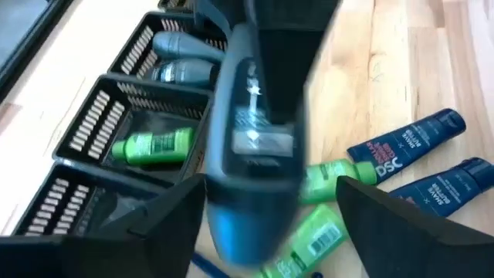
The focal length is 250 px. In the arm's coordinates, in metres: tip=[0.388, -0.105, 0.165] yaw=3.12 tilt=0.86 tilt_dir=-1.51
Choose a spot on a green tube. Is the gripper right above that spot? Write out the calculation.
Green tube: at (319, 235)
Going straight down, the gripper lands at: (272, 184)
Offset right in the image: about 0.039 m
Offset up in the image: about -0.002 m
Image right, in the arm's axes = (cos(yaw), sin(yaw)) = (cos(3.12), sin(3.12)) = (-1.000, 0.022)
Image up, in the arm's axes = (-sin(yaw), cos(yaw)) = (-0.022, -1.000)
Move = offset right * image right + offset up * image up = 0.039 * (-1.000, 0.022) + (-0.002) * (-0.022, -1.000) = (-0.039, 0.003) m
Goal = tip + move = (0.388, -0.105) + (-0.039, 0.003) = (0.349, -0.102) m
Length of the move = sqrt((-0.039)^2 + 0.003^2) = 0.039 m
Lined up (within 0.02 m)? 0.039 >= 0.02, so no
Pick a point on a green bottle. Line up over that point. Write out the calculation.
Green bottle: at (148, 149)
Going straight down, the gripper lands at: (272, 184)
Offset right in the image: about -0.139 m
Offset up in the image: about 0.093 m
Image right, in the arm's axes = (cos(yaw), sin(yaw)) = (cos(3.12), sin(3.12)) = (-1.000, 0.022)
Image up, in the arm's axes = (-sin(yaw), cos(yaw)) = (-0.022, -1.000)
Move = offset right * image right + offset up * image up = -0.139 * (-1.000, 0.022) + 0.093 * (-0.022, -1.000) = (0.137, -0.096) m
Goal = tip + move = (0.388, -0.105) + (0.137, -0.096) = (0.525, -0.201) m
Length of the move = sqrt(0.137^2 + (-0.096)^2) = 0.167 m
Lined up to begin with (within 0.02 m)? 0.167 >= 0.02, so no
